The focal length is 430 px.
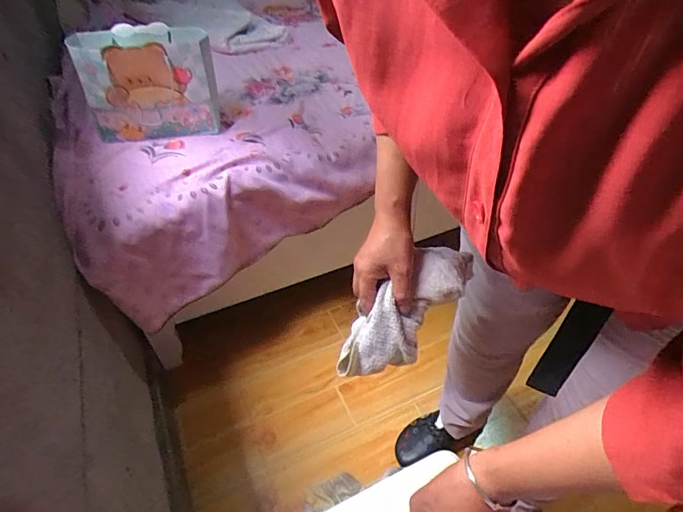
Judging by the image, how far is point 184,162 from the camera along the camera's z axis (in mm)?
824

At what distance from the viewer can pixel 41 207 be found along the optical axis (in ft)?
2.093

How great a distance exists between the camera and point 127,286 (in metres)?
0.763

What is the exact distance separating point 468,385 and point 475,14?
0.764m

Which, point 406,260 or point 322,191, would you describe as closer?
point 406,260

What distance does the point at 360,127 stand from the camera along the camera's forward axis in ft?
3.285

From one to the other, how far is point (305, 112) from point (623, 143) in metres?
0.923

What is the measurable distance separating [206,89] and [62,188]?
1.053 ft

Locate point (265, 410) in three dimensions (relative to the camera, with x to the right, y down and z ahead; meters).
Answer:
(-0.189, 0.384, 1.063)

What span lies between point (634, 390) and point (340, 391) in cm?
87.7

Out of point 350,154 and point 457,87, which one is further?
point 350,154

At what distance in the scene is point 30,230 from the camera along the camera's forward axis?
570 millimetres

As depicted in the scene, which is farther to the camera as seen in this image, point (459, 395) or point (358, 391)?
point (358, 391)

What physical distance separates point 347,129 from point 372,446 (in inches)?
29.04

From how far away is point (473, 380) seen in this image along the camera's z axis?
818 mm

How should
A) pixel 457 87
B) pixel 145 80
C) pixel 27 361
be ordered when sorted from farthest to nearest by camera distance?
pixel 145 80 → pixel 27 361 → pixel 457 87

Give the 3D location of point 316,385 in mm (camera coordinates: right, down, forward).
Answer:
(-65, 341, 1121)

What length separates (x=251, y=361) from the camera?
3.819 feet

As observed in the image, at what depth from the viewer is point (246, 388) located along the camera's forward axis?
1.093 m

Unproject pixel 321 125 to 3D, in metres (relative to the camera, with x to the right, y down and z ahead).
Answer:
(-0.045, -0.300, 0.982)

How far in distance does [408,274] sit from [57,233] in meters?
0.547

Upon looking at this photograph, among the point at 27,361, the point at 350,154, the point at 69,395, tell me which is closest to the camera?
the point at 27,361

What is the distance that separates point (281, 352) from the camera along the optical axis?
1195 millimetres
